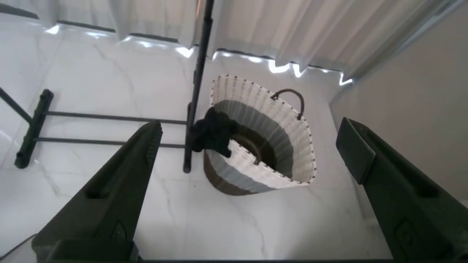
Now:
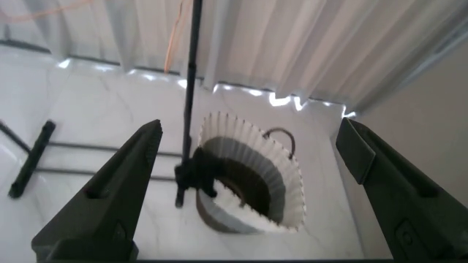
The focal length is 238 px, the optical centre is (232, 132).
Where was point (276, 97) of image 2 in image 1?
[276, 65]
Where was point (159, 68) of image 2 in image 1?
[155, 34]
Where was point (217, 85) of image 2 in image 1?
[216, 53]
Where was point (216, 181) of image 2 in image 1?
[231, 140]
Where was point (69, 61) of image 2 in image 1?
[58, 26]
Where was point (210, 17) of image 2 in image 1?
out of view
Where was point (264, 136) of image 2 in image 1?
[272, 97]
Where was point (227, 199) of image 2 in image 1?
[241, 157]
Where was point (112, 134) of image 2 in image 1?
[112, 103]
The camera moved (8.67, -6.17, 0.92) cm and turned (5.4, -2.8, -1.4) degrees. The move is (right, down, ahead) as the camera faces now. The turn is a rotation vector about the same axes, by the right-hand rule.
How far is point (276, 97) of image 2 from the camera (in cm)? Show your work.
Match in image 1: (276, 65)
Lens distortion: small
Without the rotation = (276, 65) rotated by (-5.4, 2.8, 1.4) degrees = (288, 89)
Shift in x = 288 - 276 = 12 px
Pixels from centre = 288 - 232 = 56 px
Depth = (focal length * move right - pixels from centre * move ahead) / shift = (238 * 8.67 - 56 * 0.92) / 12 = (2063.46 - 51.52) / 12 = 2011.94 / 12 = 167.7 cm
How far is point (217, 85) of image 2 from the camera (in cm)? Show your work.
Match in image 1: (216, 53)
Lens distortion: small
Without the rotation = (216, 53) rotated by (-5.4, 2.8, 1.4) degrees = (230, 77)
Shift in x = 230 - 217 = 13 px
Pixels from centre = 230 - 232 = -2 px
Depth = (focal length * move right - pixels from centre * move ahead) / shift = (238 * 8.67 - (-2) * 0.92) / 13 = (2063.46 - (-1.84)) / 13 = 2065.3 / 13 = 158.9 cm
